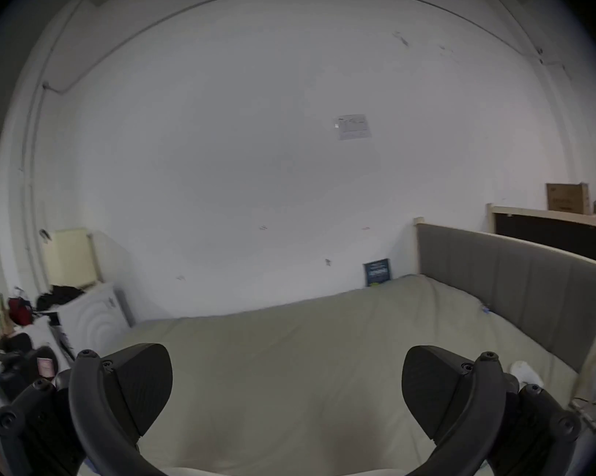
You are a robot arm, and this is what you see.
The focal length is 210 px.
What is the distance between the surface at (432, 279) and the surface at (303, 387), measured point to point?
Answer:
Approx. 893 millimeters.
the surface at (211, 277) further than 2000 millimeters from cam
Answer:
No.
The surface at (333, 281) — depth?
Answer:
Approx. 1259 millimeters.
